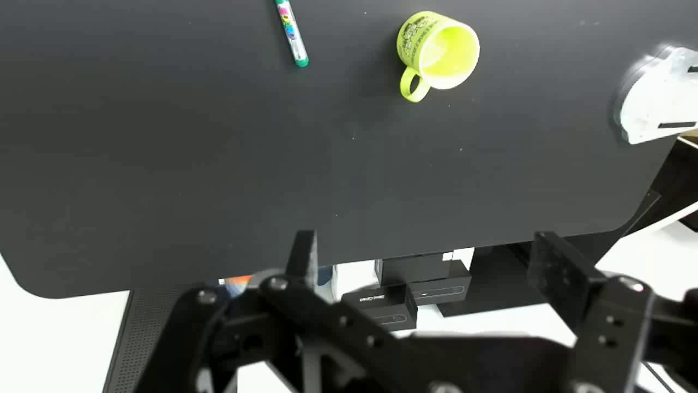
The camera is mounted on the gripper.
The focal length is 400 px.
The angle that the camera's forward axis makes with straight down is 37°.
